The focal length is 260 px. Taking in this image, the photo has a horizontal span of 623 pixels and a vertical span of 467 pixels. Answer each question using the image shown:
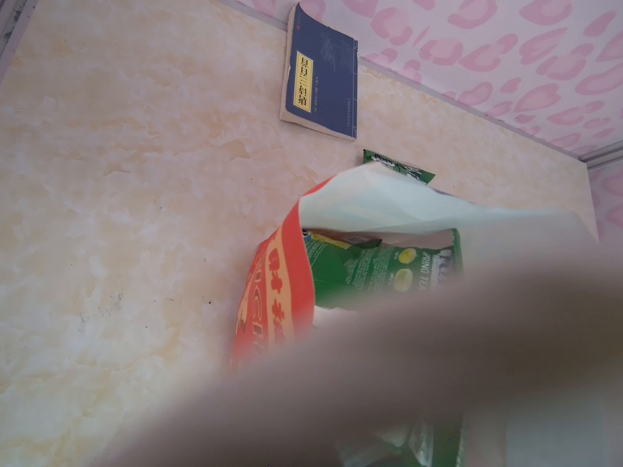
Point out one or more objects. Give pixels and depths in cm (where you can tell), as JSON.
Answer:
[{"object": "dark-blue booklet", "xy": [319, 76], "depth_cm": 42.1}, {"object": "green packet", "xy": [397, 165]}]

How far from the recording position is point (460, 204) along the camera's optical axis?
13.4 centimetres

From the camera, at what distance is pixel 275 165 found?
37.6cm

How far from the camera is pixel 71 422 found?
9.41 inches

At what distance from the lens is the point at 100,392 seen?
252mm

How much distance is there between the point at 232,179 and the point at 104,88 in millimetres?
185

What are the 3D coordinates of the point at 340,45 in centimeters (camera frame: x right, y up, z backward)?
(4.7, 30.4, -45.4)

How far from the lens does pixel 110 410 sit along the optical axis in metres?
0.252

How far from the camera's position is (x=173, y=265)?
0.985 feet

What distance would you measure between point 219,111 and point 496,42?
482 millimetres

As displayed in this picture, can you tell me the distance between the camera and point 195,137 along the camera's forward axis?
0.339m

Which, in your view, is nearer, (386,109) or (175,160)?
(175,160)

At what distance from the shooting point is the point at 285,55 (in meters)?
0.419

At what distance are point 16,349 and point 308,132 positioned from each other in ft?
1.366

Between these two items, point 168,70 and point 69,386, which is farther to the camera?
point 168,70

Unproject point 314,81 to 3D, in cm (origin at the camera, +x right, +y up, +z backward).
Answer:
(0.3, 22.5, -41.3)

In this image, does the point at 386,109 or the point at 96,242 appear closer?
the point at 96,242

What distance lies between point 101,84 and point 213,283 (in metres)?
0.272
